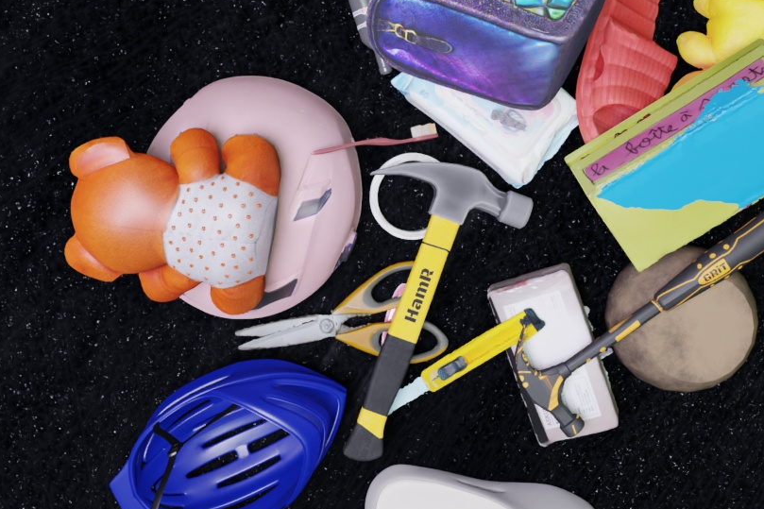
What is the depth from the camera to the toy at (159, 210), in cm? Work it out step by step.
Opposite edges: (70, 215), (276, 215)
Actual size across the line of sight ≈ 17.6 cm
Size in pixels = 276 − 70 = 206 px
Focal length ≈ 870 px
Depth = focal length × actual size / size in pixels = 870 × 17.6 / 206 = 74.3 cm
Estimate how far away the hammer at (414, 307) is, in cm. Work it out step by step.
Opposite edges: (405, 162), (373, 460)
Actual size across the line of sight ≈ 31.1 cm
Size in pixels = √((405 − 373)² + (460 − 162)²) = 300 px
Depth = focal length × actual size / size in pixels = 870 × 31.1 / 300 = 90.2 cm
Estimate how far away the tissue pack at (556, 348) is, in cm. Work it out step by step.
Opposite edges: (530, 272), (586, 436)
Actual size across the line of sight ≈ 18.6 cm
Size in pixels = √((586 − 530)² + (436 − 272)²) = 173 px
Depth = focal length × actual size / size in pixels = 870 × 18.6 / 173 = 93.5 cm
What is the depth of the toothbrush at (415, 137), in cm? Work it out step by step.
Opposite edges: (314, 154), (437, 129)
Actual size across the line of sight ≈ 12.4 cm
Size in pixels = √((437 − 314)² + (154 − 129)²) = 126 px
Depth = focal length × actual size / size in pixels = 870 × 12.4 / 126 = 85.6 cm
